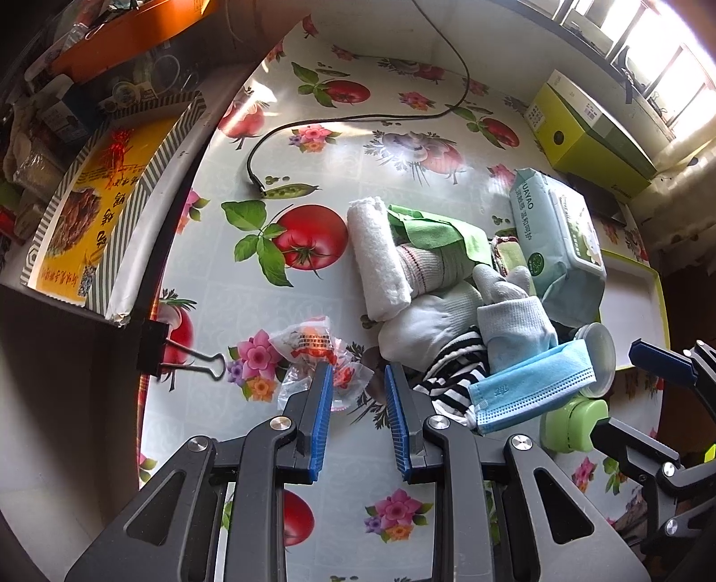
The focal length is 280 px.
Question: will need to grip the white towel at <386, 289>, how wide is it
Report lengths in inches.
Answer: Around 1.3 inches

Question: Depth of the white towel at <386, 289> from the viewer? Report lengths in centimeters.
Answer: Around 19.4 centimeters

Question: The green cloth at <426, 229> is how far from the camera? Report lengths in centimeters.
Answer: Around 20.1 centimeters

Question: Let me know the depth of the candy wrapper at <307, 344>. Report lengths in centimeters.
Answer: Around 18.9 centimeters

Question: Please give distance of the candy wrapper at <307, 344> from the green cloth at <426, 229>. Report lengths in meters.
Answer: Around 0.123 meters

